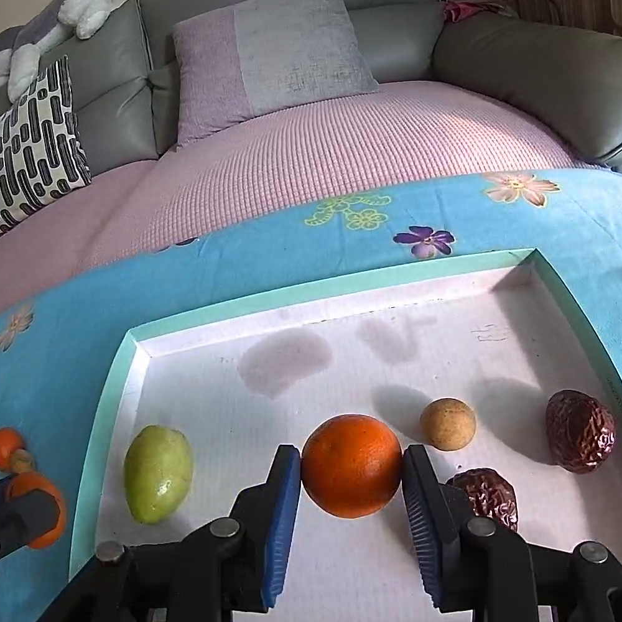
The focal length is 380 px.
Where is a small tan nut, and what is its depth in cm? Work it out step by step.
Location: (447, 420)
Opposite edges: (423, 432), (474, 415)
Size in pixels = sqrt((474 - 423)**2 + (432 - 415)**2) = 54 px
True size ~ 2.6 cm
Depth = focal length * true size / size in pixels = 380 * 2.6 / 54 = 18.3 cm
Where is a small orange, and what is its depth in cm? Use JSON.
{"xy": [350, 459], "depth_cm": 11.7}
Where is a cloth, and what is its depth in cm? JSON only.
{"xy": [32, 369], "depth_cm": 29.4}
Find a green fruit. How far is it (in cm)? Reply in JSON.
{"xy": [157, 462], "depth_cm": 16.9}
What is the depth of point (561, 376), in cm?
19.7
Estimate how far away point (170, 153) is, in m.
0.644
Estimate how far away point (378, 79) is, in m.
0.716
